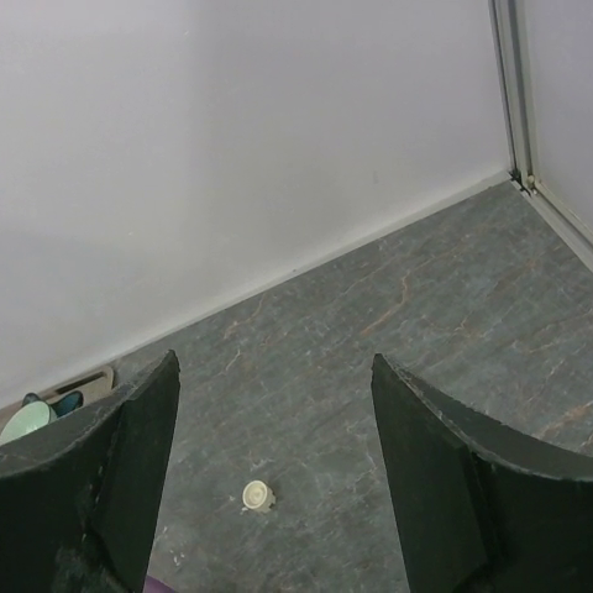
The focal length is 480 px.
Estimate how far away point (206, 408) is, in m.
0.72
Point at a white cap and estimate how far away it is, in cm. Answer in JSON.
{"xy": [256, 497], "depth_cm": 57.1}
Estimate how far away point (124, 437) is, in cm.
9.7
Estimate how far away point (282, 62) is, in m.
0.61
